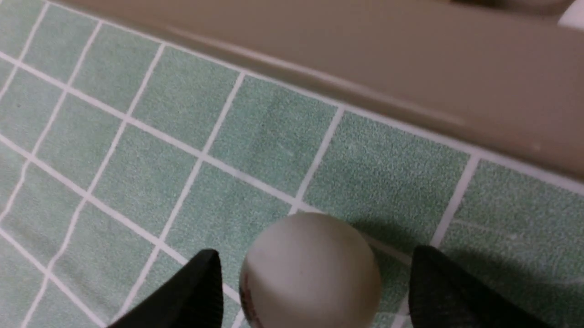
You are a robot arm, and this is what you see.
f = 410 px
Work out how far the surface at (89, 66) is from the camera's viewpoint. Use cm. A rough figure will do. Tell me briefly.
The camera sees the surface at (89, 66) at a depth of 21 cm.
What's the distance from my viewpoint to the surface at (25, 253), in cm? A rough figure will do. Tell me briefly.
The z-distance from the camera to the surface at (25, 253) is 19 cm.
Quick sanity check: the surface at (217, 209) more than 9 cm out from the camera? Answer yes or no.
Yes
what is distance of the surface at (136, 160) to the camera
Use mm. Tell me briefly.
The camera sees the surface at (136, 160) at a depth of 179 mm.
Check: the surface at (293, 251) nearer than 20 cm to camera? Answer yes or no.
Yes
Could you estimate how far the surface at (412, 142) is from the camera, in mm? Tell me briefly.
In this image, the depth of the surface at (412, 142) is roughly 133 mm.
